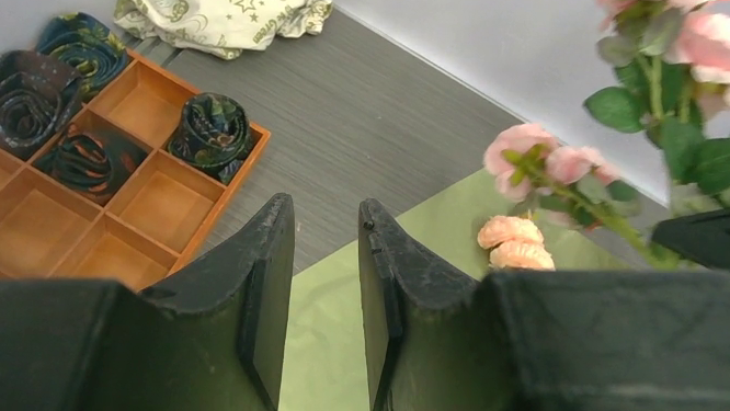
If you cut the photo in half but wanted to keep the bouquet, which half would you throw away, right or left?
Left.
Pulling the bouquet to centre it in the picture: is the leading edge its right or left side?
Left.
